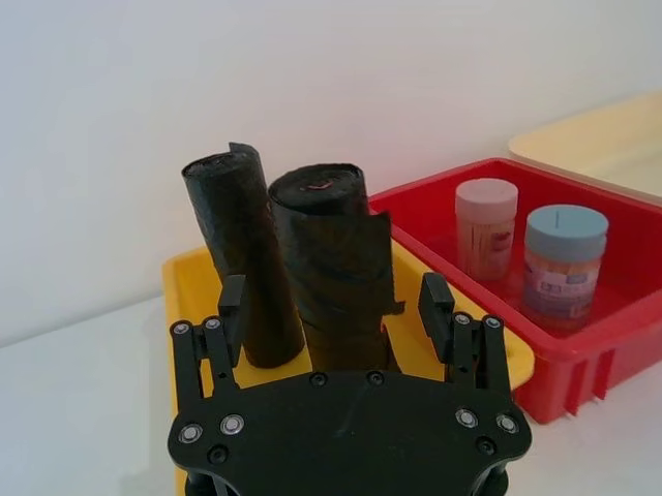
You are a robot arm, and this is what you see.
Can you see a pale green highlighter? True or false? false
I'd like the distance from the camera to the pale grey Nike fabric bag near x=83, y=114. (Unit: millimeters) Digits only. pale grey Nike fabric bag not visible
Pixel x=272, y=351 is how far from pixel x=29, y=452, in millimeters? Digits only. 184
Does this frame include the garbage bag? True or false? true
